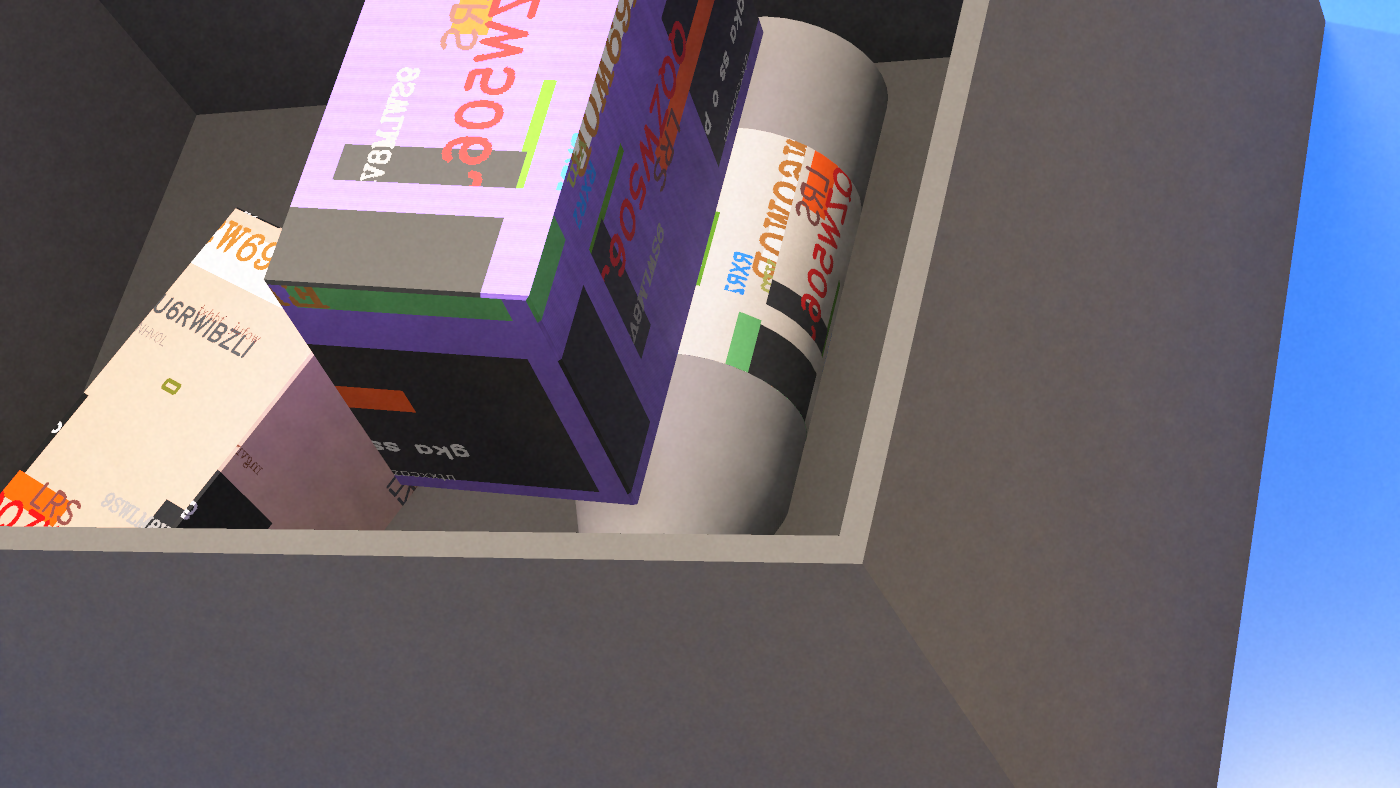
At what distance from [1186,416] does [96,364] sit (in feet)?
1.327

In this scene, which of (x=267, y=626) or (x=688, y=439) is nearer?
(x=267, y=626)

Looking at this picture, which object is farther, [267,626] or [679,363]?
[679,363]

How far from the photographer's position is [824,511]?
0.705 metres

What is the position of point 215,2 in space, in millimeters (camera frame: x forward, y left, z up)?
(844, 159, 129)

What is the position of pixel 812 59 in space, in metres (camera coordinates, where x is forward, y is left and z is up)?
(0.726, -0.032, 0.094)

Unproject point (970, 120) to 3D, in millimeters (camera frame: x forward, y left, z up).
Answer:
(472, -50, 50)

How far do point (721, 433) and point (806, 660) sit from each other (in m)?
0.209

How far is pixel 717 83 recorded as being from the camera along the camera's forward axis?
27.26 inches

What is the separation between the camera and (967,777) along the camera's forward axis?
49.0cm

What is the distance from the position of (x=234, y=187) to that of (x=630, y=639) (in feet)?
1.461

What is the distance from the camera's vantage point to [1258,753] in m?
0.619

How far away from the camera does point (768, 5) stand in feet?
2.556

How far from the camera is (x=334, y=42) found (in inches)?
33.40

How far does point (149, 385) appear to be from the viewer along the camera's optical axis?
73.6 centimetres

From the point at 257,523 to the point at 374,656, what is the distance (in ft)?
0.739

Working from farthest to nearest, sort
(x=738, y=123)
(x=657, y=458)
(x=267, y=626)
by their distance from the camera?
(x=738, y=123) > (x=657, y=458) > (x=267, y=626)

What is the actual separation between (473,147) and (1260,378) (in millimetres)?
213

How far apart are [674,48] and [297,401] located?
0.152 metres

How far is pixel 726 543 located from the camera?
1.432 feet

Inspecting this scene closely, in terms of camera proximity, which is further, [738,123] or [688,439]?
[738,123]

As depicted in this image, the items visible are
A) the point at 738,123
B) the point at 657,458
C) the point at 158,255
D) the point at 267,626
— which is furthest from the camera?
the point at 158,255

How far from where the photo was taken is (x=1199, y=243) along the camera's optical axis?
61.2 cm
